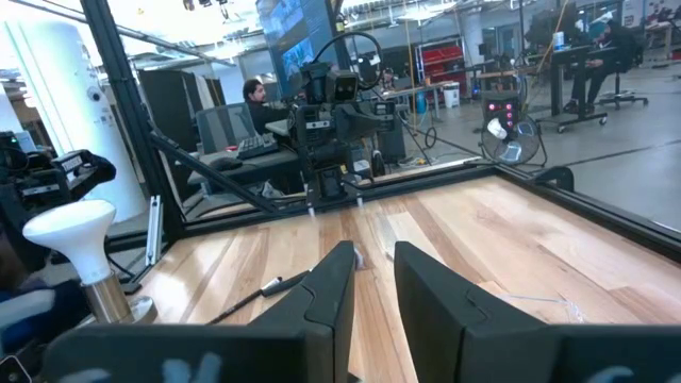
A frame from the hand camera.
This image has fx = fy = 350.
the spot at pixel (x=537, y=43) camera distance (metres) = 4.2
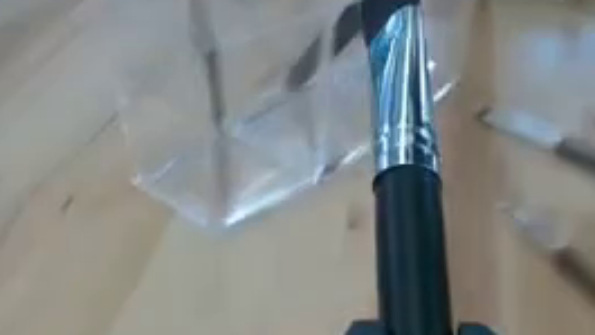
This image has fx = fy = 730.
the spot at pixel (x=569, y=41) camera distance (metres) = 0.5
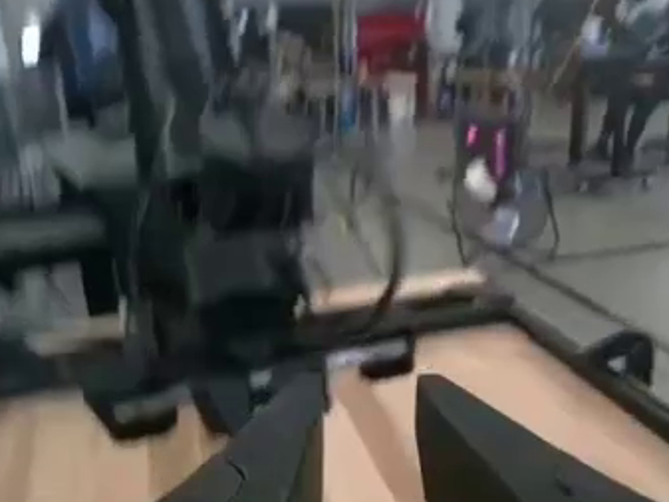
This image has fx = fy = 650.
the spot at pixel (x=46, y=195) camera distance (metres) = 1.1
